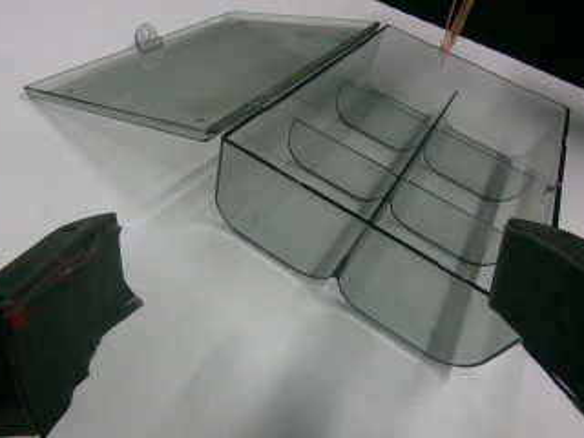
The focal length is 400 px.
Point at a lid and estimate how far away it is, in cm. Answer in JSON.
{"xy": [183, 84], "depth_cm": 24.4}
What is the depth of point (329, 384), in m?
0.138
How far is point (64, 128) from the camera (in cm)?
19.7
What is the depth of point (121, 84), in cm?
23.1
